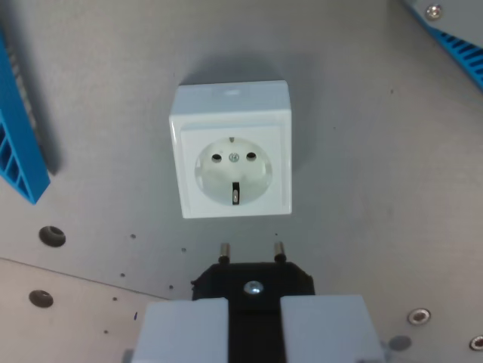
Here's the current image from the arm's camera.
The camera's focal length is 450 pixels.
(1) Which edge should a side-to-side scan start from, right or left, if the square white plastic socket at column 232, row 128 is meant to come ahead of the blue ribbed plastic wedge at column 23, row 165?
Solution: Right
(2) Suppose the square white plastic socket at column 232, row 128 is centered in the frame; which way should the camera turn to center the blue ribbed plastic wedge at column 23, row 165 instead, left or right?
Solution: Left
